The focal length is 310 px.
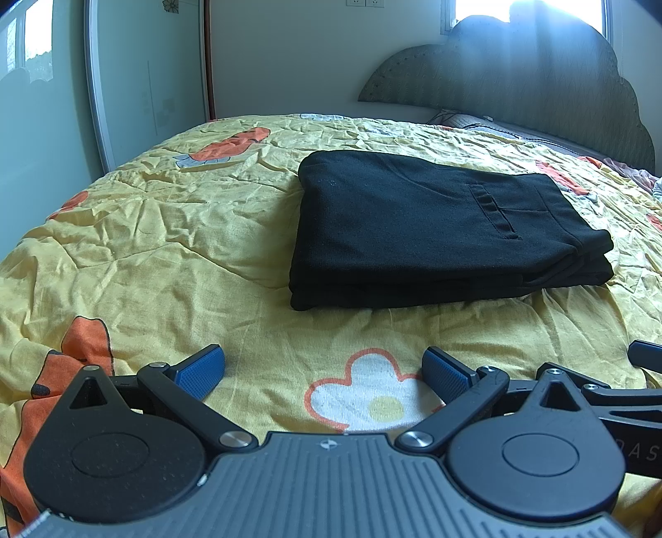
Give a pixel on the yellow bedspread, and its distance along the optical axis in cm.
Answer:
(165, 248), 21.9 cm

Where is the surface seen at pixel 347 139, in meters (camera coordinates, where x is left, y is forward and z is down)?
(-0.036, 0.494, -0.239)

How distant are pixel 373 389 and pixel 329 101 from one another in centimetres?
145.6

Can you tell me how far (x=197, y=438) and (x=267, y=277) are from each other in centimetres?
14.4

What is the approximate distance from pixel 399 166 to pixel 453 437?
263 mm

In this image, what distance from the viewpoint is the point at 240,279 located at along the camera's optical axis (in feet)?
0.641

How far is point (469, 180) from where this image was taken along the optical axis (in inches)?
10.83

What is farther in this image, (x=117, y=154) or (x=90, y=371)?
(x=117, y=154)

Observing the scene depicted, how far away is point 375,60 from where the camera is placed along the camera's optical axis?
1.146 meters

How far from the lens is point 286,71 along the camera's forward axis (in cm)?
121.3

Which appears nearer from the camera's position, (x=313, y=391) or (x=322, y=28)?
(x=313, y=391)

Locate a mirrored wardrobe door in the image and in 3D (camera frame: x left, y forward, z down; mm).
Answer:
(145, 83), at (645, 792, -691)

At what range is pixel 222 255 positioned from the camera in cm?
21.4

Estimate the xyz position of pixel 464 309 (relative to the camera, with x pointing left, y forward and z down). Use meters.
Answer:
(-0.084, 0.175, 0.019)

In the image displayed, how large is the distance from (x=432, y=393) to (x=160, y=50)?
4.380 feet

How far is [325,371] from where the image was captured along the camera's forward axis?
5.65 inches

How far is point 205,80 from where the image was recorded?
3.925ft

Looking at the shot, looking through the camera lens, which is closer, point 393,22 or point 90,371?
point 90,371

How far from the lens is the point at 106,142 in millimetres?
676
